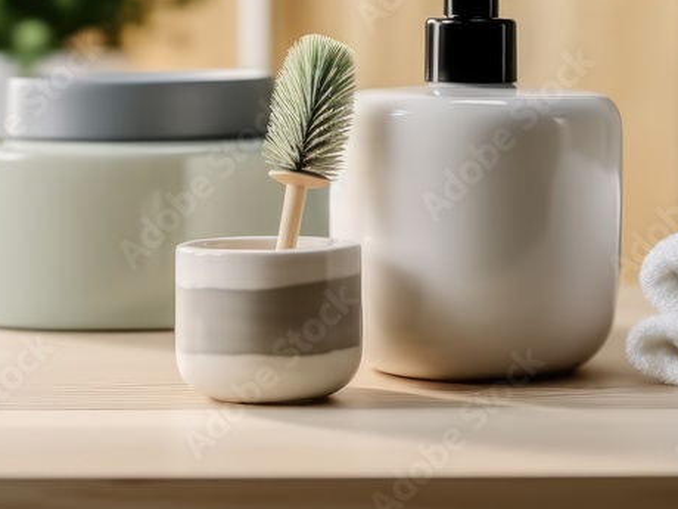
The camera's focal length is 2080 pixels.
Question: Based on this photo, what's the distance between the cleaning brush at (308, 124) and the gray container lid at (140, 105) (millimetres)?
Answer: approx 167 millimetres

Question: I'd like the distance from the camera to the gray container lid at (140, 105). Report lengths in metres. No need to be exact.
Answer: 0.89 metres from the camera.

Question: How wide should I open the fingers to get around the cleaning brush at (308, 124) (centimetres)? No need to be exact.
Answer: 3 centimetres, roughly.

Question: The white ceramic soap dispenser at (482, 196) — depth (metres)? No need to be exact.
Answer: Maybe 0.75 metres.

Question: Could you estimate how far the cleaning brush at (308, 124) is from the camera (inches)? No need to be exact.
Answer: I'd say 29 inches.

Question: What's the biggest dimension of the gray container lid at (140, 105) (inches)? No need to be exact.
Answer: I'd put the gray container lid at (140, 105) at 4 inches.

